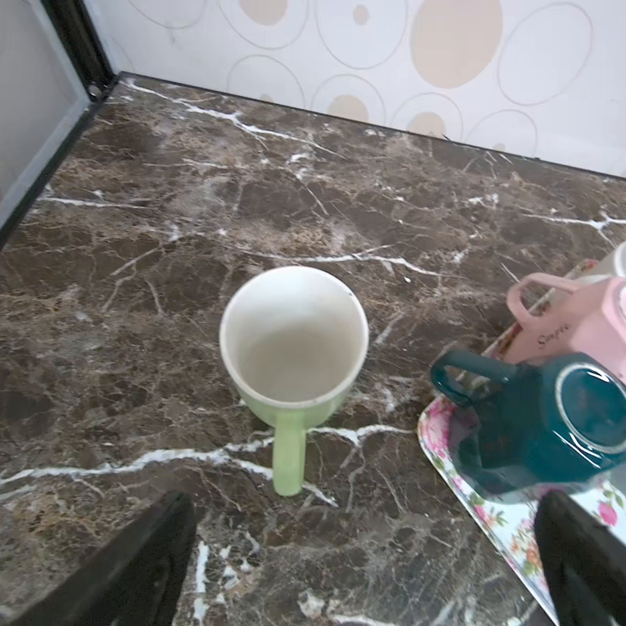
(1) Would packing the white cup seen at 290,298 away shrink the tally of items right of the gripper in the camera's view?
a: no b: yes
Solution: a: no
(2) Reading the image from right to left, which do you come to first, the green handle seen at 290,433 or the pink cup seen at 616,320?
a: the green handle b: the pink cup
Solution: b: the pink cup
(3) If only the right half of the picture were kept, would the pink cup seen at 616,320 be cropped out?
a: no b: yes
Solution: a: no
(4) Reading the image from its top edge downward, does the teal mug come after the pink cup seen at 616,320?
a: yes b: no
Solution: a: yes
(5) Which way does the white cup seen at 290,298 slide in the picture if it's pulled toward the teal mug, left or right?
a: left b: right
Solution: b: right
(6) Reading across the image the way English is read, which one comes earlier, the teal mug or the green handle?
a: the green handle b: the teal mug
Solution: a: the green handle
